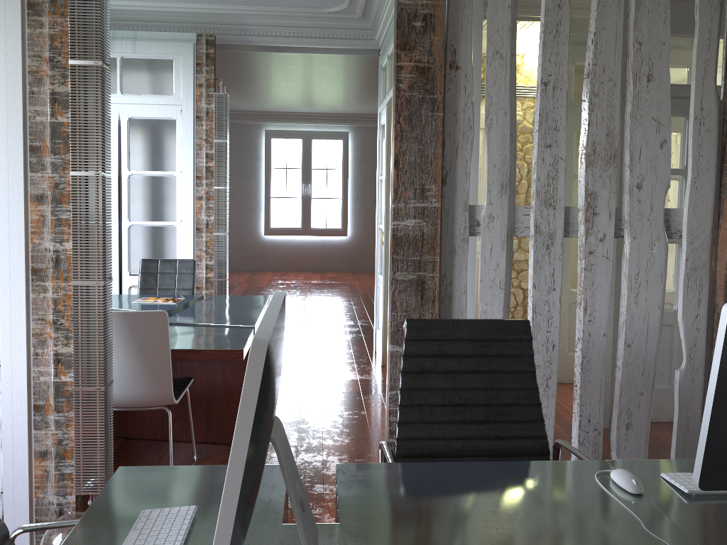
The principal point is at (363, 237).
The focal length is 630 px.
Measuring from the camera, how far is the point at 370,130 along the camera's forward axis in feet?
39.4

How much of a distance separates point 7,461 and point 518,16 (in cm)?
430

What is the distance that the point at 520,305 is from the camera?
6008 millimetres

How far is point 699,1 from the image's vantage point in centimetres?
237

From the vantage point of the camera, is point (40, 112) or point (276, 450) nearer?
point (276, 450)

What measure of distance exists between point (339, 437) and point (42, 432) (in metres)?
1.79

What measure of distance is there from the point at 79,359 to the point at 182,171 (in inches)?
129

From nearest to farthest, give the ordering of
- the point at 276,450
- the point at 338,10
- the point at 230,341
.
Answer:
the point at 276,450
the point at 230,341
the point at 338,10

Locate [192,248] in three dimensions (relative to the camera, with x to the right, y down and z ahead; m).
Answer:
(-1.48, 0.09, 5.42)

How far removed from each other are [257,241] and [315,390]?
7627 mm

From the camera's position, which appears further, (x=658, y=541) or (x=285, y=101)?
(x=285, y=101)

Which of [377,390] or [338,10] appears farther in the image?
[338,10]

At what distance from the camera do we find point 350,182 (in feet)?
39.5

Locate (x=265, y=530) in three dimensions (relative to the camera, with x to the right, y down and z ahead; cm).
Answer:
(-20, 60, 128)

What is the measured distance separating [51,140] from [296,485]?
1.72 m

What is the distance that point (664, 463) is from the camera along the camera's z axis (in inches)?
64.8

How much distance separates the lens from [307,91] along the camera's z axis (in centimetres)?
939

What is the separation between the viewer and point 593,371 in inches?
95.7

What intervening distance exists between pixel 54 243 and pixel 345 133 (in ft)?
32.1

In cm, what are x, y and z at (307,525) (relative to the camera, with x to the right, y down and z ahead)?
(-10, 50, 110)

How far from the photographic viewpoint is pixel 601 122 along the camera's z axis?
2.37 meters

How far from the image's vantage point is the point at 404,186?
2.29 m

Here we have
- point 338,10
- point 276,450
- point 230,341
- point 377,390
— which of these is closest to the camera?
point 276,450
